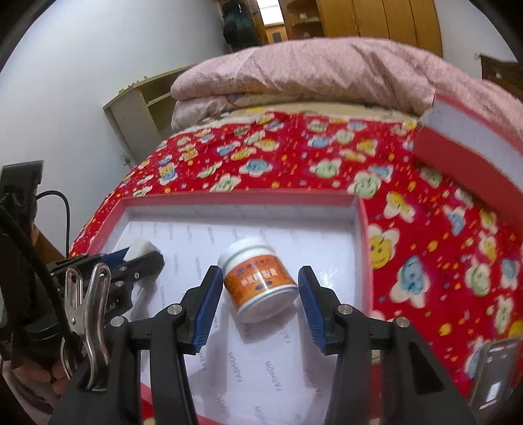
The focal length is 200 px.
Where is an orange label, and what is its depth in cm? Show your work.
Position in the image: (258, 278)
Opposite edges: (227, 290), (284, 266)
Size in pixels = sqrt((284 - 227)**2 + (290 - 266)**2) = 62 px
True size ~ 3.7 cm
Distance = focal length * true size / size in pixels = 200 * 3.7 / 62 = 11.9 cm
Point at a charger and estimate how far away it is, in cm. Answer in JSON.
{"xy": [141, 249], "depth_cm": 16.0}
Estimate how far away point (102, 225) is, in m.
0.197
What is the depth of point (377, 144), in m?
0.253
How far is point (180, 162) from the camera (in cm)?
33.6
